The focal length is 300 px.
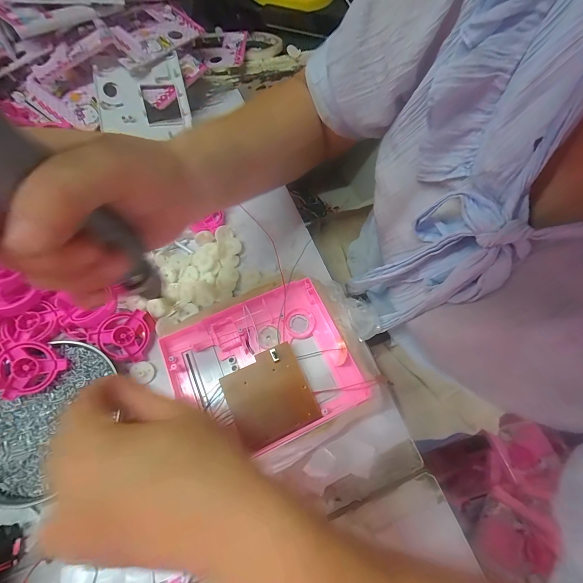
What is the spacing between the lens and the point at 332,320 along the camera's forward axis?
308 millimetres

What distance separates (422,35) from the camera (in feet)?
0.657

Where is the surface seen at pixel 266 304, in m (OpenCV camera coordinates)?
(-0.026, 0.014, 0.314)

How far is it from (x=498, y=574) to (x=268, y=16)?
111.0 cm

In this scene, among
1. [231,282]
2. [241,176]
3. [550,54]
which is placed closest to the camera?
[550,54]

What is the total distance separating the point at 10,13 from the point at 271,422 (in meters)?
0.592

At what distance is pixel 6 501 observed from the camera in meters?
0.249

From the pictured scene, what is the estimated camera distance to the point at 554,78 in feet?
0.493

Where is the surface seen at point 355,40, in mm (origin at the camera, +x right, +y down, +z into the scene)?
(51, -199, 234)

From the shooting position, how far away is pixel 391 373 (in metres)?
0.388

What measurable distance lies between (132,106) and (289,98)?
25.0 centimetres

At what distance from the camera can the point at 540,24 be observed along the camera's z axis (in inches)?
6.13

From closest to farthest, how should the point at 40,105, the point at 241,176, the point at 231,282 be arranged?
the point at 241,176 → the point at 231,282 → the point at 40,105

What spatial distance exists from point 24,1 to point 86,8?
0.235 feet

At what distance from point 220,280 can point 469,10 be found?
0.303 m

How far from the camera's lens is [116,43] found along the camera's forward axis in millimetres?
389

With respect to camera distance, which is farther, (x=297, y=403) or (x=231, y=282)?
(x=231, y=282)

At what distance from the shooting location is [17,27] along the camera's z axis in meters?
0.363

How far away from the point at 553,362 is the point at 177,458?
0.206m

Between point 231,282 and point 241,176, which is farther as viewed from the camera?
point 231,282

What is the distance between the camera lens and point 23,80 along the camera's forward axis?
0.401 metres

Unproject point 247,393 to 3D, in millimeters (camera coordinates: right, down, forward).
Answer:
(-40, 93, 270)
